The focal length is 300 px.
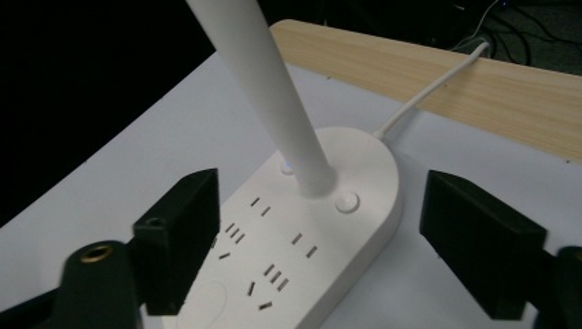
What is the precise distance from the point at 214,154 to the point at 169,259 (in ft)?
0.79

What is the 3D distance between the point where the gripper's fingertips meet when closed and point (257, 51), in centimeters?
5.4

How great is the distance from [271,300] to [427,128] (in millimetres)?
168

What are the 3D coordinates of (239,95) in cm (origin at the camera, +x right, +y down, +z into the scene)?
(-5.9, -8.0, 34.7)

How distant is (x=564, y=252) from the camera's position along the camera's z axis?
63 millimetres

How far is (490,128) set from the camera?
0.23m

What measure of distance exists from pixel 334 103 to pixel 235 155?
107mm

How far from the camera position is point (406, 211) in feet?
0.64

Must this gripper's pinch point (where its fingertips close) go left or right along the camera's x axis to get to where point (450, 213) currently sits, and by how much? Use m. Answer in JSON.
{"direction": "right", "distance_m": 0.037}

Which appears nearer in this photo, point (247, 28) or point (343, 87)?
point (247, 28)

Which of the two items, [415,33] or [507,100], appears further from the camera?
[415,33]

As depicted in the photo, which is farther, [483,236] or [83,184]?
[83,184]

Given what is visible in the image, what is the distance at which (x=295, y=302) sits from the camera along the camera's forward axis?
15.8 cm

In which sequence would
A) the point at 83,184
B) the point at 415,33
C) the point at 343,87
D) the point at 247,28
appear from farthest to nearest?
the point at 415,33 > the point at 83,184 > the point at 343,87 > the point at 247,28

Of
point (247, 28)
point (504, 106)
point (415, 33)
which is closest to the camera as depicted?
point (247, 28)

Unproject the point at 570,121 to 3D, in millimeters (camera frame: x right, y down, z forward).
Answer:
(201, -31, 213)

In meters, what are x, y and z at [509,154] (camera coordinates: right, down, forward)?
(0.144, -0.007, 0.194)

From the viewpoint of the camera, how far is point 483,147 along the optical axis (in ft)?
0.67

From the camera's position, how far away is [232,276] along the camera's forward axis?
18.0 centimetres

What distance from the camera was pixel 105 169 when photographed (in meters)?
0.36

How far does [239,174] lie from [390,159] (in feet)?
0.45

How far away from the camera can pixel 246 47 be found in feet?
0.36

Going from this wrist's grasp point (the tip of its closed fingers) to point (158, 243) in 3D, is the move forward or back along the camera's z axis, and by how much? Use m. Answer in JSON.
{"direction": "back", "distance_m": 0.046}

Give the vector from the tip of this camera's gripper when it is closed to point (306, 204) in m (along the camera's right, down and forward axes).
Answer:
(0.002, 0.019, 0.078)

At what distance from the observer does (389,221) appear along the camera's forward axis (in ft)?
0.57

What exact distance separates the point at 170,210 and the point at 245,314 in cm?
11.5

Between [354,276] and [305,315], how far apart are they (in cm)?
3.8
